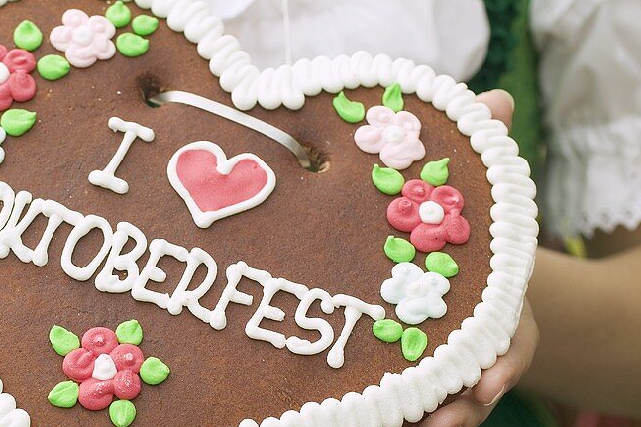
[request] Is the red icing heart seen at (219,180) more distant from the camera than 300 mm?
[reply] yes
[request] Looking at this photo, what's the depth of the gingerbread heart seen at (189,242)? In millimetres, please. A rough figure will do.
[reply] 611 mm
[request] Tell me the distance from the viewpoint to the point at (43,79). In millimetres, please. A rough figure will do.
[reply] 632 mm
